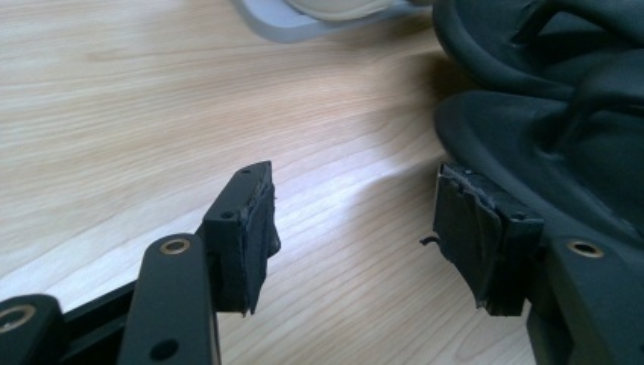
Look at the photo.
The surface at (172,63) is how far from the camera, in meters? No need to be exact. 0.19 m
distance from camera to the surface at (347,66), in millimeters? 228 mm
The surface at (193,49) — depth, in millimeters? 197 mm
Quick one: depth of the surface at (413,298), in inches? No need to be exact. 7 in
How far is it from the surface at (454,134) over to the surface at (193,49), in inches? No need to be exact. 6 in
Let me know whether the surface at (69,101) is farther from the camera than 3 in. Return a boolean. True
